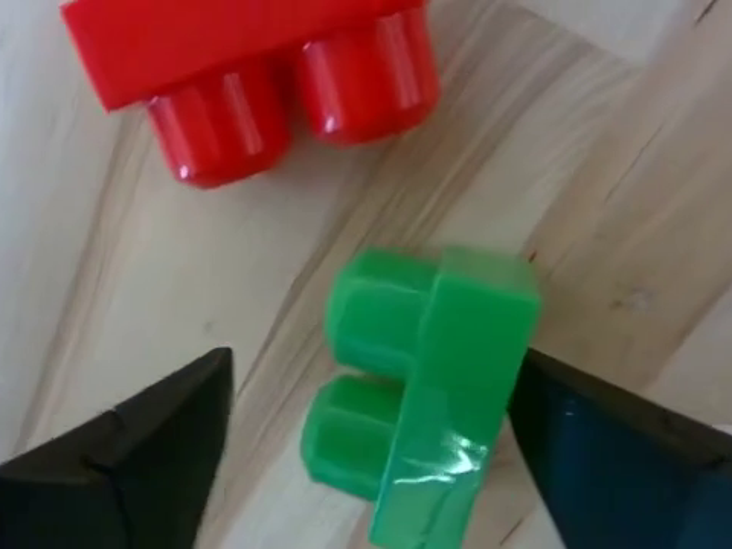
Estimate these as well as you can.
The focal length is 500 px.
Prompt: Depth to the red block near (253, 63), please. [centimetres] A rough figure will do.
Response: approx. 9 cm

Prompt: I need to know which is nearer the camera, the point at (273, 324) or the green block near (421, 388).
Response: the green block near (421, 388)

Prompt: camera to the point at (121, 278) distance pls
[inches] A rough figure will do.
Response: approx. 5 in

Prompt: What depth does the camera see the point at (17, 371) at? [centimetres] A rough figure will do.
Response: approx. 14 cm

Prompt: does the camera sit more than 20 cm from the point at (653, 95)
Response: no

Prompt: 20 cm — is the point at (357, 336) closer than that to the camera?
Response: yes

